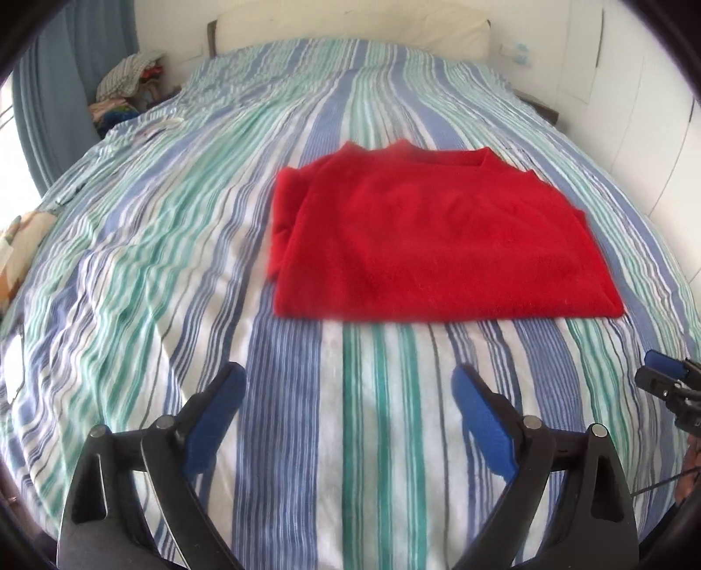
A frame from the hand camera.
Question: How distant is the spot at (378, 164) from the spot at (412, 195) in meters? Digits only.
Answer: 0.069

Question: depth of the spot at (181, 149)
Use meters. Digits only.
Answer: 0.396

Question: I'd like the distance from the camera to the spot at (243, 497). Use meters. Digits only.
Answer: 0.112

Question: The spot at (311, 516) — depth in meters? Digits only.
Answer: 0.109

